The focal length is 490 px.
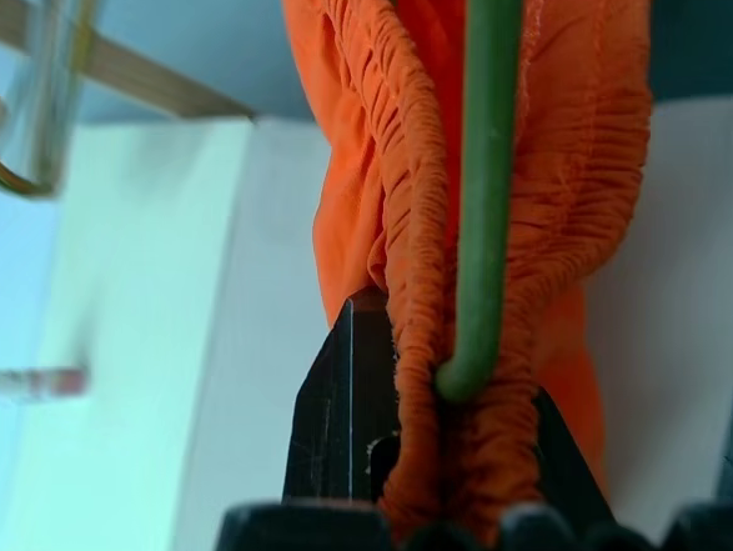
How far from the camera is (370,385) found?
0.062 meters

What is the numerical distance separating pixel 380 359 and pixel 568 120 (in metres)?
0.050

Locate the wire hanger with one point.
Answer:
(486, 165)

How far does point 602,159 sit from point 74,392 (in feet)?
2.233

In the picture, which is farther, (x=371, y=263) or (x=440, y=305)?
(x=371, y=263)

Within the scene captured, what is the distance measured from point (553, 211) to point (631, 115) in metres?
0.025

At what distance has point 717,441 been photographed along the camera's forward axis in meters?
0.237

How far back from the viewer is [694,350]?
24.5 centimetres

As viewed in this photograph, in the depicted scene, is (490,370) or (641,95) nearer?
(490,370)

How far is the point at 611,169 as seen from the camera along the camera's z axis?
78mm

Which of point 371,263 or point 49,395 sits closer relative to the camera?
point 371,263

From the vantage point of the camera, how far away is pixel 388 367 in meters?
0.063

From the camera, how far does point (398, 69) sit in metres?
0.077

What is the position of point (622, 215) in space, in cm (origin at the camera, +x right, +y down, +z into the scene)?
(3.9, -0.9, 7.5)

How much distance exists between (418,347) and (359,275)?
0.033 metres

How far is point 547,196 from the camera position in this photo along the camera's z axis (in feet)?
0.242

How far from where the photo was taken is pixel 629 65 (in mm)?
83

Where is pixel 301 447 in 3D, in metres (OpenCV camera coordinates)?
(-0.008, 0.022, 0.062)

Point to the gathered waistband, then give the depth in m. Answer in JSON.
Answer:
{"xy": [407, 225], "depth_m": 0.069}
